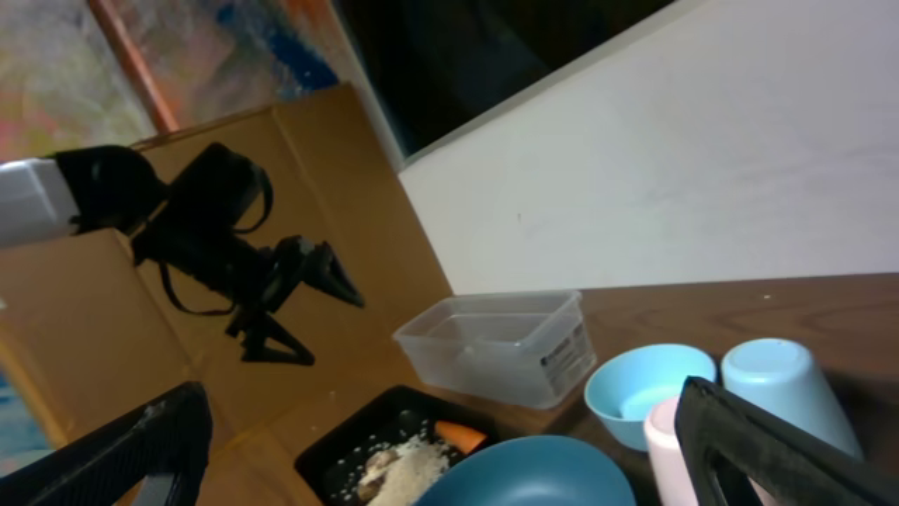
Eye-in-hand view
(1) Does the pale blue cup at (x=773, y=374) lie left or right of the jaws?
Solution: I'm going with right.
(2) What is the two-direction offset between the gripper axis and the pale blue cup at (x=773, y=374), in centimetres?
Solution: Aligning the claw with the pale blue cup at (x=773, y=374) in gripper coordinates takes 22.3 centimetres right and 13.3 centimetres down.
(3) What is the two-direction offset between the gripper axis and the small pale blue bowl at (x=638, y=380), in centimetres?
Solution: In the tool frame, pointing the fingers straight at the small pale blue bowl at (x=638, y=380) calls for a shift of 19.6 centimetres right and 24.3 centimetres down.
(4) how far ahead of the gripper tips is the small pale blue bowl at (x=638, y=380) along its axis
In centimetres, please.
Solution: Roughly 29.9 centimetres.
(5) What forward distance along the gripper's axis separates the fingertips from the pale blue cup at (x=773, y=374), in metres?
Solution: 0.175 metres forward.
